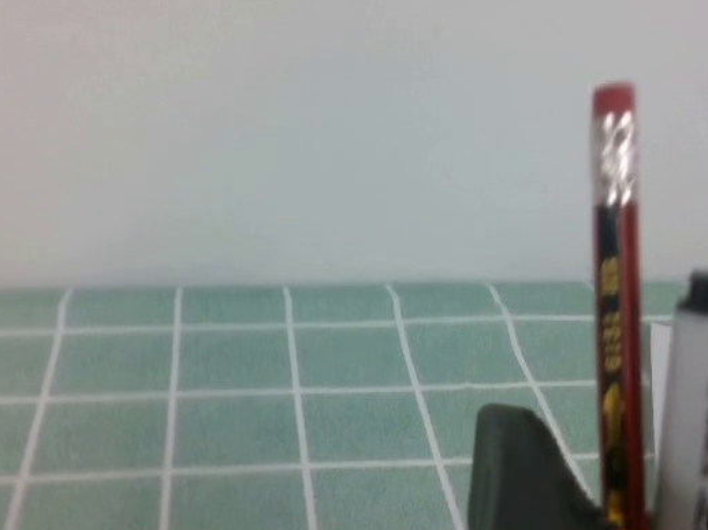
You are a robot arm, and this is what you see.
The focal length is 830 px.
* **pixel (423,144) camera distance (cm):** 37
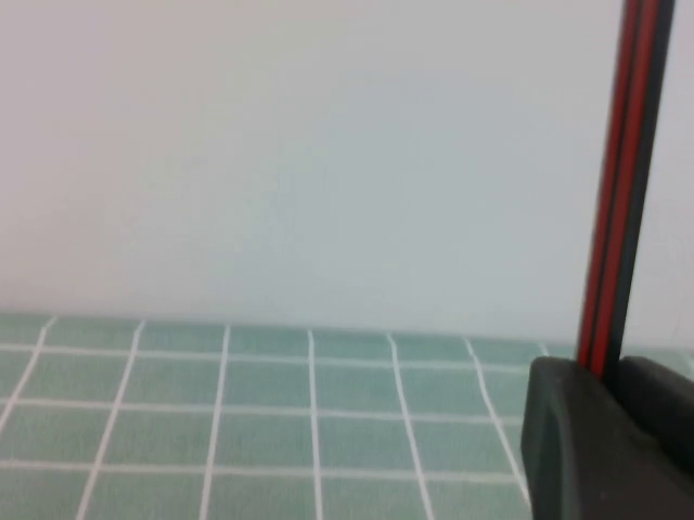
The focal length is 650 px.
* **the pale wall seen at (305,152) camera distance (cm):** 35
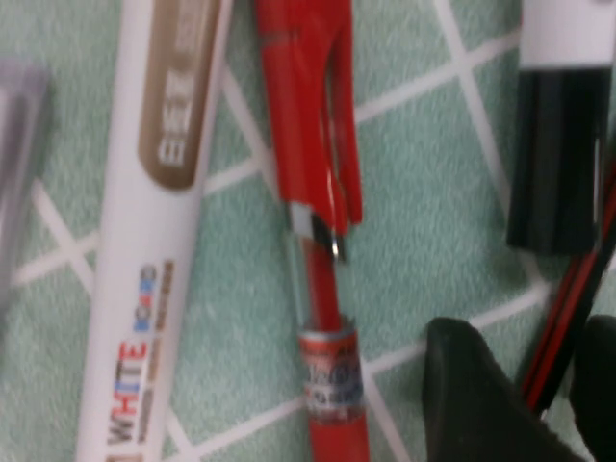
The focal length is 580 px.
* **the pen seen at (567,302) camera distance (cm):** 11
